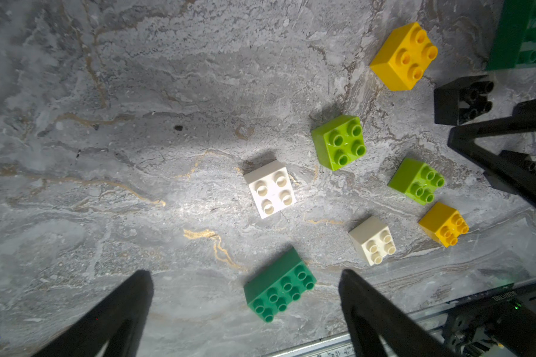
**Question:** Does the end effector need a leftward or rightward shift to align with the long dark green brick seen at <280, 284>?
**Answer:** From what I can see, right.

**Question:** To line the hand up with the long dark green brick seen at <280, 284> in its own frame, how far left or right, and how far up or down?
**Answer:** Go 3.2 cm to the right and 8.5 cm down.

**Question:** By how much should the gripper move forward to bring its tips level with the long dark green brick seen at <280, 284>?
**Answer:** Still 6.0 cm.

